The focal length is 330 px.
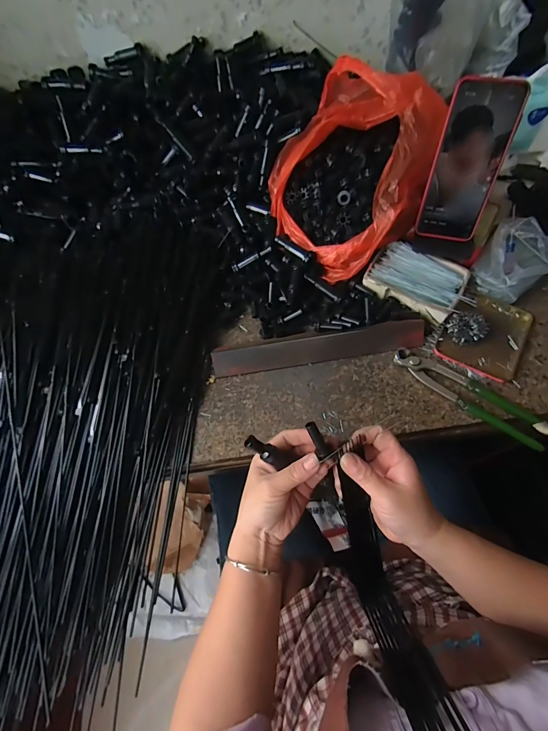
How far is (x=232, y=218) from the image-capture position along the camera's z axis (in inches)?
21.14

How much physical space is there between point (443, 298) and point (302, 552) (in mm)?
419

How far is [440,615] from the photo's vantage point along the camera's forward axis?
31.2 centimetres

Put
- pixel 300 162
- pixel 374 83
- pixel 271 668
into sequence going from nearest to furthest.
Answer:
pixel 271 668, pixel 374 83, pixel 300 162

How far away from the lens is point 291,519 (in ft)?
1.084

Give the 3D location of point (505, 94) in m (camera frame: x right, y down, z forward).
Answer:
(0.252, -0.293, 0.371)

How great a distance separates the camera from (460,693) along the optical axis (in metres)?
0.191

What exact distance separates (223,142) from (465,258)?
1.344ft

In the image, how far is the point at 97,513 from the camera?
1.229 ft

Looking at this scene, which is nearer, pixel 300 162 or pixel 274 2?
pixel 300 162

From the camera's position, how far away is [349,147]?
0.499m

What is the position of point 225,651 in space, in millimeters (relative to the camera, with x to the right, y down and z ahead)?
(-42, 251, 282)

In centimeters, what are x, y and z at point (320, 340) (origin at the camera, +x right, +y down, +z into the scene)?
(6.4, -3.2, 45.3)

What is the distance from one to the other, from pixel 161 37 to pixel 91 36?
0.108 meters

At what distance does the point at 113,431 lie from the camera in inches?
16.02

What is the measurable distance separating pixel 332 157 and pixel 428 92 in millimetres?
135

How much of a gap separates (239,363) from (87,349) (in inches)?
7.73

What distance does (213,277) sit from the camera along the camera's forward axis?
50.8cm

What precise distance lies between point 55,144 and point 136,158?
0.460ft

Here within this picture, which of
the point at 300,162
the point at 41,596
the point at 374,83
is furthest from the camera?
the point at 300,162

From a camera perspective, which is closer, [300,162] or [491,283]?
[491,283]

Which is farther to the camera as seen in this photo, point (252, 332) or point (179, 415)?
point (252, 332)

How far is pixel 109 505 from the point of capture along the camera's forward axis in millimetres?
380
